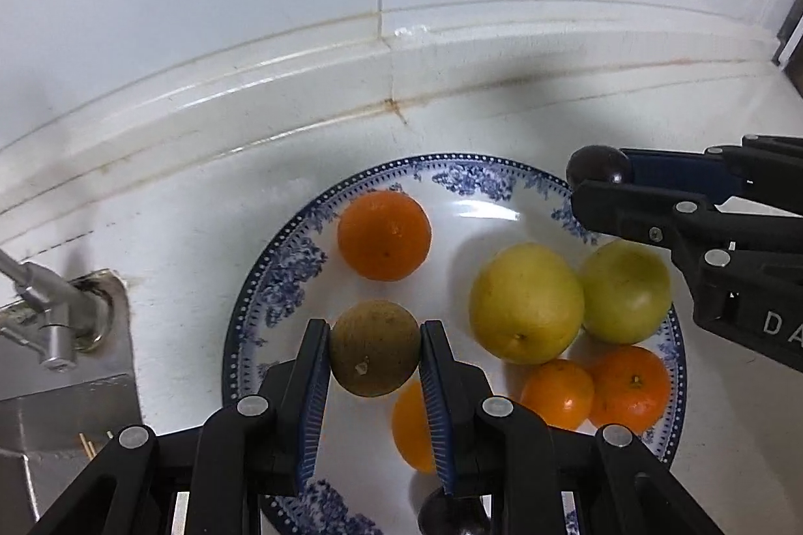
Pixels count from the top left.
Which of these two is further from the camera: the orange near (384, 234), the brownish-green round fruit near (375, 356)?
The orange

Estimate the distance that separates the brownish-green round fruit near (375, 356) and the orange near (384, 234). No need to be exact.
Roughly 7 cm

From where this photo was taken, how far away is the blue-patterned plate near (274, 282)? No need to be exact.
Roughly 18 cm

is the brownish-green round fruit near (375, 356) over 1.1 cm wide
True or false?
True

